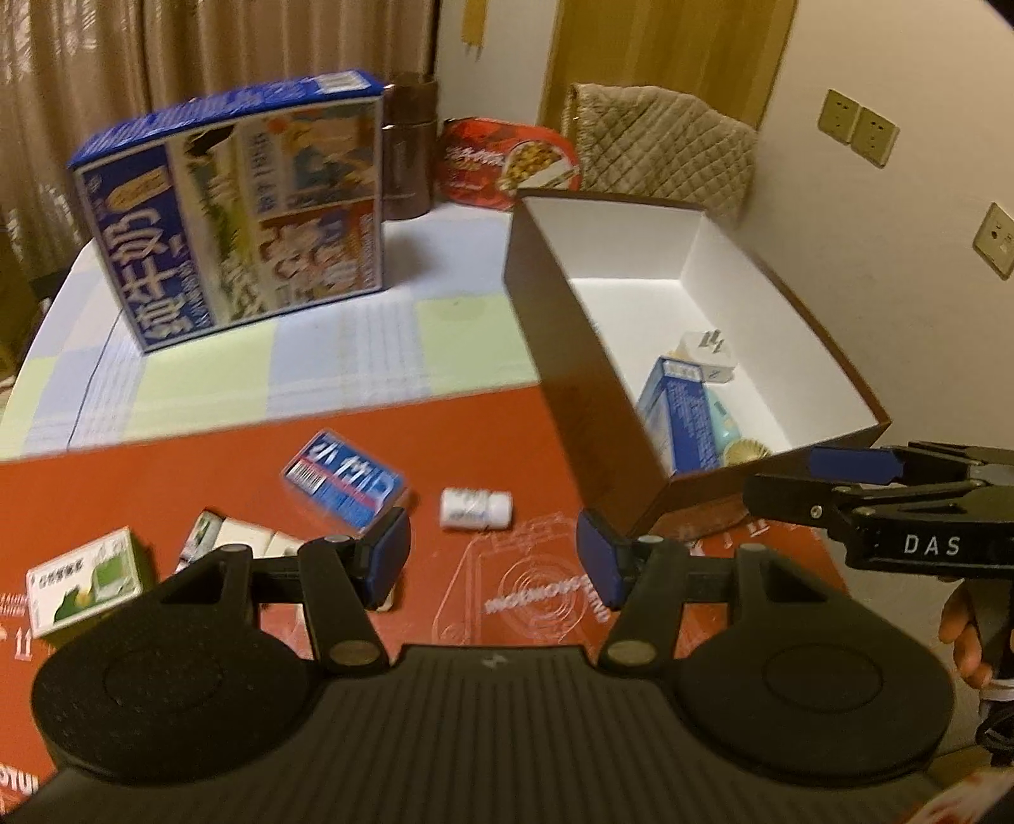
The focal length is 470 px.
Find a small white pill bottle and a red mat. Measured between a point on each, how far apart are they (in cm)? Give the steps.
Small white pill bottle: at (476, 509), depth: about 31.4 cm
Red mat: at (191, 482), depth: about 31.9 cm
Gap across the image: about 23.0 cm
Depth gap = 31.9 - 31.4 = 0.5 cm
Straight-line distance = sqrt(gap across the image^2 + depth gap^2) = sqrt(23.0^2 + 0.5^2) = 23.0 cm
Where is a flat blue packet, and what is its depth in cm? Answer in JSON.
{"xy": [346, 485], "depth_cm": 30.7}
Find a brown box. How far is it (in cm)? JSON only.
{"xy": [571, 374], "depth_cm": 35.2}
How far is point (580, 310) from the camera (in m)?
0.321
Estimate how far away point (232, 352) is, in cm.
41.1
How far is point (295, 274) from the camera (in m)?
0.422
